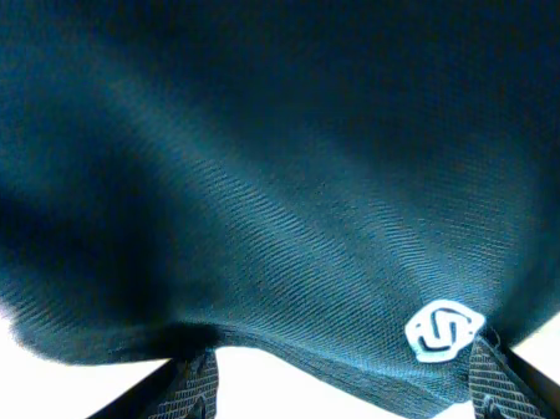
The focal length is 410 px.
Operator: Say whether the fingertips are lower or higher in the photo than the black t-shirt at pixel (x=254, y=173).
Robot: Lower
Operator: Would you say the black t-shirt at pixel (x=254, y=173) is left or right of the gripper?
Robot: Left
